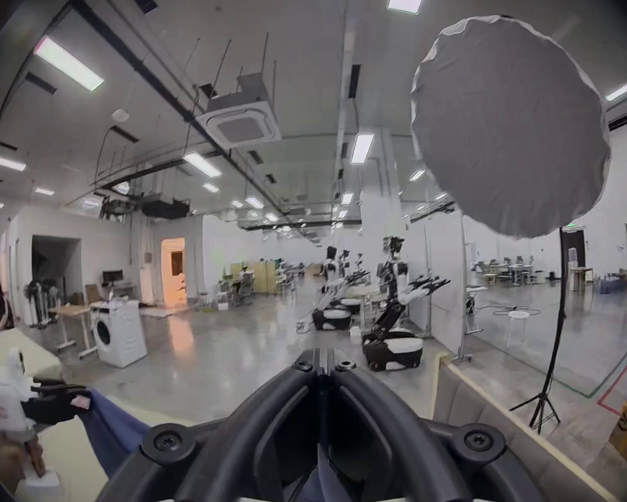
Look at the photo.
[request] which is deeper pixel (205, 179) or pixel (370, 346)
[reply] pixel (205, 179)
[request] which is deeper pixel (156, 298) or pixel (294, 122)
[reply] pixel (156, 298)
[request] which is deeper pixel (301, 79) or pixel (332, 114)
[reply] pixel (332, 114)
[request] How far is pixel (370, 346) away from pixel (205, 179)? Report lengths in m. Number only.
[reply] 7.28
